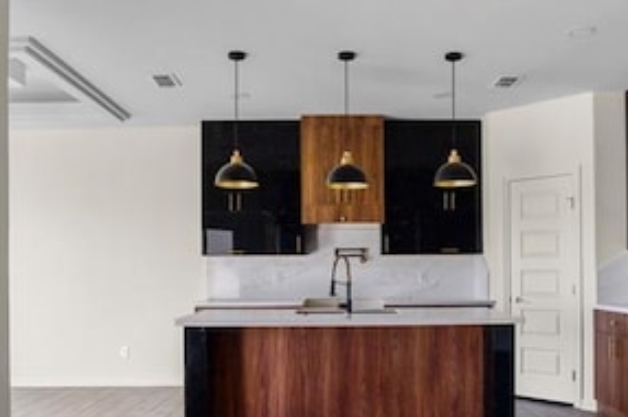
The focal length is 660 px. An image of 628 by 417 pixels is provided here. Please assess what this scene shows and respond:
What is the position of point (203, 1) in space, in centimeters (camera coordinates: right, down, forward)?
(-61, -114, 384)

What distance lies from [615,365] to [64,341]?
17.7 ft

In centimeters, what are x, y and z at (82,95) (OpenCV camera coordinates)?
(-191, -91, 568)

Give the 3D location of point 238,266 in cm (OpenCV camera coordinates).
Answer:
(-79, 64, 697)

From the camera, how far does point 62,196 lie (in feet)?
23.4

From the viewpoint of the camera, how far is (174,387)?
678 cm

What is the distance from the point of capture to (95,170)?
281 inches

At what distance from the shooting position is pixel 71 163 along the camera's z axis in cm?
715

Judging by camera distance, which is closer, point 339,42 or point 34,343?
point 339,42

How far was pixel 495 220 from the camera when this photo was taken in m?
6.48

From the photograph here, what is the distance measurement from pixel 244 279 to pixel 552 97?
138 inches

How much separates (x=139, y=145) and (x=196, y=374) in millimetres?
3589

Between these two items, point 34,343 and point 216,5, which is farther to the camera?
point 34,343

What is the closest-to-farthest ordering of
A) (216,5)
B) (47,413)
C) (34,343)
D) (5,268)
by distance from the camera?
1. (5,268)
2. (216,5)
3. (47,413)
4. (34,343)

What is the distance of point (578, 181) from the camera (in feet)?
18.6

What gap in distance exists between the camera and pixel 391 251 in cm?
671

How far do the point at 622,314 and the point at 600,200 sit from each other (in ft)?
3.44

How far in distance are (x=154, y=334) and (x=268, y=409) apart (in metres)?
2.98

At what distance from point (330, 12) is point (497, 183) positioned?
3.17 meters

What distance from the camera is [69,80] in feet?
17.3

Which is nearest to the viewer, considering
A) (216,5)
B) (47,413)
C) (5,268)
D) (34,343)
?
(5,268)

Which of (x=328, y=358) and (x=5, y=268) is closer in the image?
(x=5, y=268)

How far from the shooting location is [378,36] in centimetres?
438
